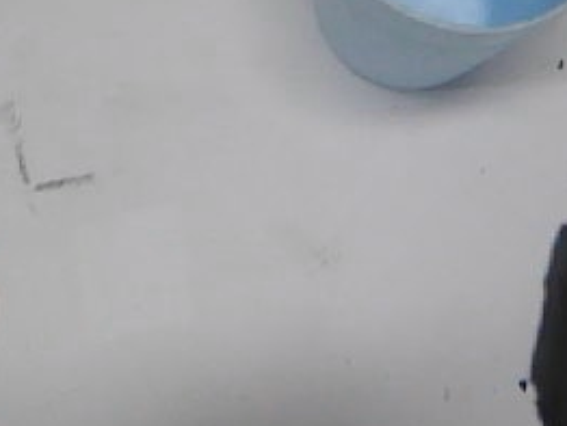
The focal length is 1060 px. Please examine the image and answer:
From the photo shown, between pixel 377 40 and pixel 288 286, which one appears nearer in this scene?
pixel 377 40

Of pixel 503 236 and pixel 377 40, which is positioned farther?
pixel 503 236

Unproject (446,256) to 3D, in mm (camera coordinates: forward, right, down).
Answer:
(318, 48, 12)

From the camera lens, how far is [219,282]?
0.311 meters

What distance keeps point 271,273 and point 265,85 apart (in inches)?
2.24

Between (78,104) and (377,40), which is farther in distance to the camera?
(78,104)

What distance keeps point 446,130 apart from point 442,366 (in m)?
0.069

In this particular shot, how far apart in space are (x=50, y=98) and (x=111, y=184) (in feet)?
0.106

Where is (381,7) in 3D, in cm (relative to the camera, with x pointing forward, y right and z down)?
(25.3, 2.4, -4.9)

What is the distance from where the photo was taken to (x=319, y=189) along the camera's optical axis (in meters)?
0.319

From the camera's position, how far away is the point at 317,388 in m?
0.309

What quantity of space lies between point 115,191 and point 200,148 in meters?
0.028

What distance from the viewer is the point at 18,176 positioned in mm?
312

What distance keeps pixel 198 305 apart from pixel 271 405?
0.034 m

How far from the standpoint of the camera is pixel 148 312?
308 mm

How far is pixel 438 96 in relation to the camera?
0.328m

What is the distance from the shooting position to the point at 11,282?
30.6 cm

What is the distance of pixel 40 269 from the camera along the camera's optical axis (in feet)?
1.009

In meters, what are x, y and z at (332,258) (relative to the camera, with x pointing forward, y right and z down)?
(0.316, 0.014, 0.013)

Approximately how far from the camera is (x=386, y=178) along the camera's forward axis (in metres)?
0.321
